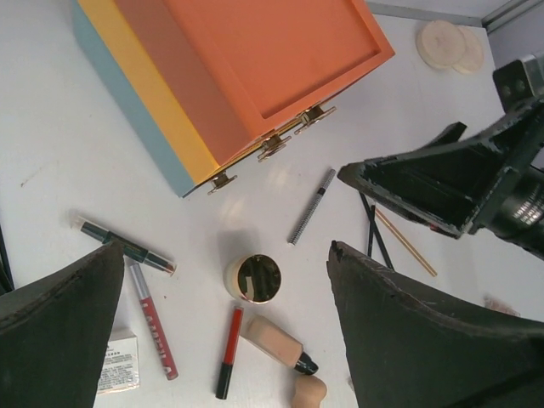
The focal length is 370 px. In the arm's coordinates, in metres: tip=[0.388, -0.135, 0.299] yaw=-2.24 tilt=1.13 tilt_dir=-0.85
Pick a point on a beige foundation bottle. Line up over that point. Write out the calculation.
Beige foundation bottle: pixel (263, 333)
Where the gripper would land: (139, 272)
Gap right in the picture ≈ 0.142 m
Gap up in the picture ≈ -0.070 m
Picture right, in the arm's axes = (cos(yaw), sin(yaw)) = (cos(-2.24), sin(-2.24)) = (-0.620, -0.784)
Picture up, in the arm's axes = (-sin(yaw), cos(yaw)) = (0.784, -0.620)
Move = gap right · picture right + gap up · picture up = 0.142 · (-0.620, -0.784) + (-0.070) · (0.784, -0.620) = (-0.143, -0.068) m
Goal = tip + move = (0.388, -0.135) + (-0.143, -0.068) = (0.245, -0.203) m
Distance to move = √((-0.143)² + (-0.068)²) = 0.158 m
Lined up before the move (within 0.02 m)? 0.158 ≥ 0.02, so no
